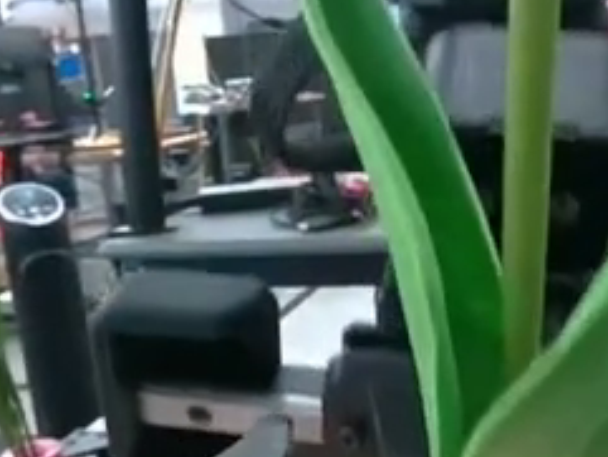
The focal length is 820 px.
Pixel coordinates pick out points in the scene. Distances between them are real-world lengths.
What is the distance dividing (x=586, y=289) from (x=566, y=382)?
0.12 m

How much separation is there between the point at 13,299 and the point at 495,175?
5.013 feet

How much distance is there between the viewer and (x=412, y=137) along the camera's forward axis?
0.294 ft

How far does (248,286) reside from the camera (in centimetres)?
19.1

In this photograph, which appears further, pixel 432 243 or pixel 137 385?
pixel 137 385

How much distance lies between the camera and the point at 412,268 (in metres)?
0.09

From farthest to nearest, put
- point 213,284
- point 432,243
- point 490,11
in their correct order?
point 490,11 > point 213,284 > point 432,243

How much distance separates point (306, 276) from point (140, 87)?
1.080ft

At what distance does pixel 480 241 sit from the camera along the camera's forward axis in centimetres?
9.2

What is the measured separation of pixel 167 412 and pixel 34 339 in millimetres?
1452

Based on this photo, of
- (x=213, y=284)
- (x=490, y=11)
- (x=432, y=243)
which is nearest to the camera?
(x=432, y=243)

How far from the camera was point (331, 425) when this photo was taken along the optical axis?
174 mm

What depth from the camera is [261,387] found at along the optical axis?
196mm

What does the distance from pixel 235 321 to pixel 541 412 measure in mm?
114

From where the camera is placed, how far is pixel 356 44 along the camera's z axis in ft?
0.29

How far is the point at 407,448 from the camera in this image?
16.0 centimetres

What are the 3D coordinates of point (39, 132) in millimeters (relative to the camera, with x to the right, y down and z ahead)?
(-1315, -469, 4293)

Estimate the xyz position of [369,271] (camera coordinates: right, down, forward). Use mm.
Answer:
(78, 51, 945)

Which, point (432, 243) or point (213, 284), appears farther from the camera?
point (213, 284)

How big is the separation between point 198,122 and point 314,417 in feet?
14.72

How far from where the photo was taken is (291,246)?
38.26 inches

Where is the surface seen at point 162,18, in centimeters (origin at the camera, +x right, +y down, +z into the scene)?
(-17.6, -26.4, 109.1)
